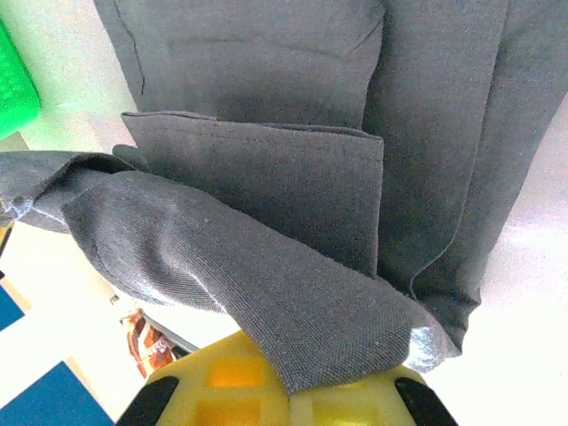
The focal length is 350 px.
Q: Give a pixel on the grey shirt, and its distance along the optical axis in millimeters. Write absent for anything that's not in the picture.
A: (266,72), 179 mm
